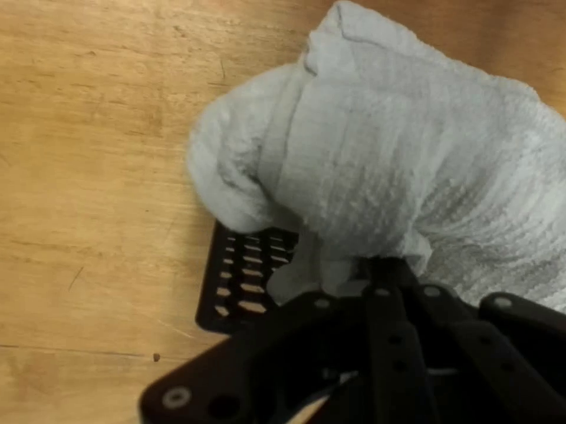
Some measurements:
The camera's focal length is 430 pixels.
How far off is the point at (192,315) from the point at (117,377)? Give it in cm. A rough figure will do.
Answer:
approx. 7 centimeters
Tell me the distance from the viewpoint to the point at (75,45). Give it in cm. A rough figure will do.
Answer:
approx. 26 centimeters
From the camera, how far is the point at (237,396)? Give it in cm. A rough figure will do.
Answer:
approx. 8 centimeters
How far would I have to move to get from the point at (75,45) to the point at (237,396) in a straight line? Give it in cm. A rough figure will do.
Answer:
approx. 25 centimeters
